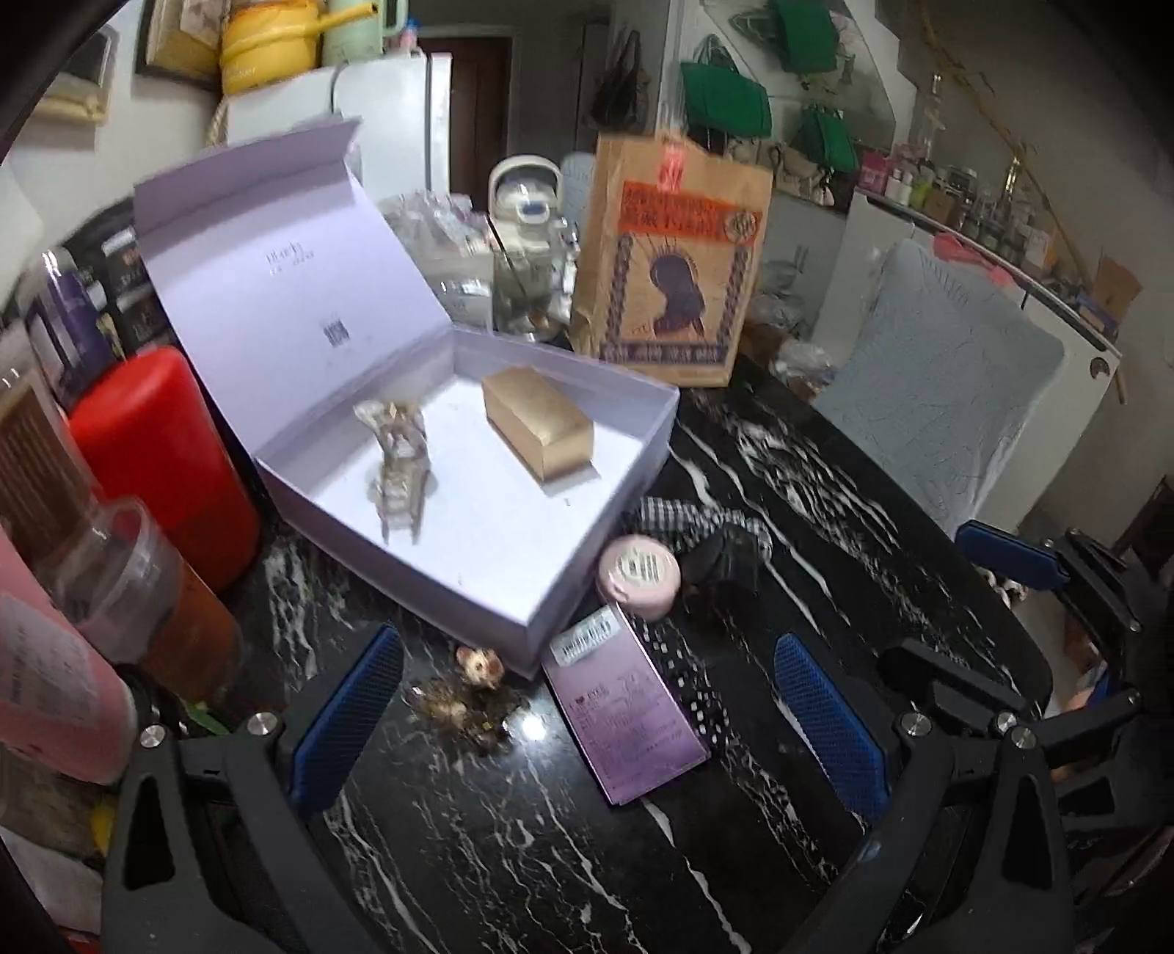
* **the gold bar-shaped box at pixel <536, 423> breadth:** 5.8 centimeters
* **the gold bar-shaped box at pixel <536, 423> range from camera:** 31.6 centimeters
